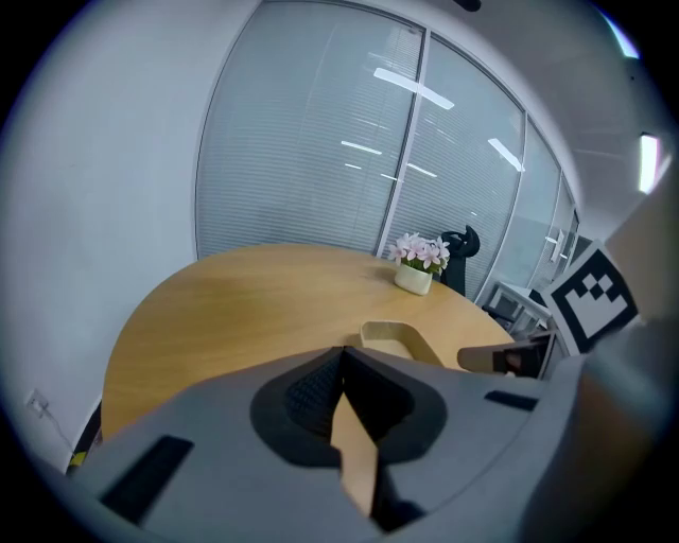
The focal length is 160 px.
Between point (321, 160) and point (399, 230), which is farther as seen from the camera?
point (399, 230)

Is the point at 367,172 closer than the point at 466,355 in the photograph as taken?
No

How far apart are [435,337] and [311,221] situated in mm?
605

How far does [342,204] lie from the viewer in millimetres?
646

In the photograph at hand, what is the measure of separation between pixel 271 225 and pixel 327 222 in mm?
243

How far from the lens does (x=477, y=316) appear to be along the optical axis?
36.0 cm

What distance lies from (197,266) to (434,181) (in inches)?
36.83

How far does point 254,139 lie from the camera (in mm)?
480

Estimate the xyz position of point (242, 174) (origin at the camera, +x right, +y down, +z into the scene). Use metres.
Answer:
(-0.395, -0.401, 0.533)

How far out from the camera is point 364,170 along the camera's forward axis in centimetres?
59.4

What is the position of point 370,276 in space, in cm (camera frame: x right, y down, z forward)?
(9.2, 1.1, 46.5)

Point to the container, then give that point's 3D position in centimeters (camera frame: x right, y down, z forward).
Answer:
[398,337], at (9.1, 10.1, 23.0)

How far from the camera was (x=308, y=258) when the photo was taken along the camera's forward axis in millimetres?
494

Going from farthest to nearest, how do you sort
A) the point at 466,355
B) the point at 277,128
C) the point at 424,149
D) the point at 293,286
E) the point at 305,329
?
the point at 424,149
the point at 277,128
the point at 293,286
the point at 305,329
the point at 466,355

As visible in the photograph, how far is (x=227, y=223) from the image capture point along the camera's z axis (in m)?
0.61

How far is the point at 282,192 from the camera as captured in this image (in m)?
0.59

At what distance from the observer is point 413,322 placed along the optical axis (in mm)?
280

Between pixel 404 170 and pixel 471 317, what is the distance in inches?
24.73
